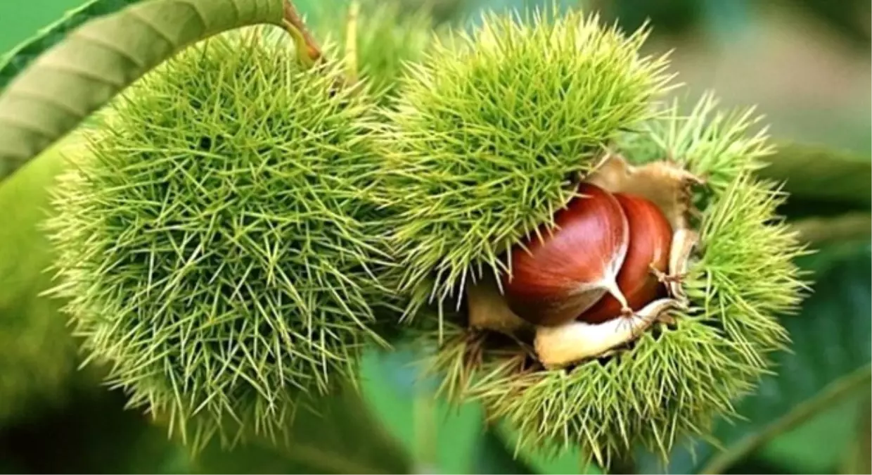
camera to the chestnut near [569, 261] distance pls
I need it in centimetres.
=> Depth: 33.1 centimetres.
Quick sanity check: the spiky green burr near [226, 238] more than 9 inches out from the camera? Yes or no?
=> Yes.
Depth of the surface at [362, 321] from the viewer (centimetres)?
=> Roughly 33.4 centimetres.
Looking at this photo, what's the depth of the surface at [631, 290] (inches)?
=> 13.1 inches from the camera.
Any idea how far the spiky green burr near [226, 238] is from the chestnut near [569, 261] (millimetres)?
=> Around 59 millimetres.
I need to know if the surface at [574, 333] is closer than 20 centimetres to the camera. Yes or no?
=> No.
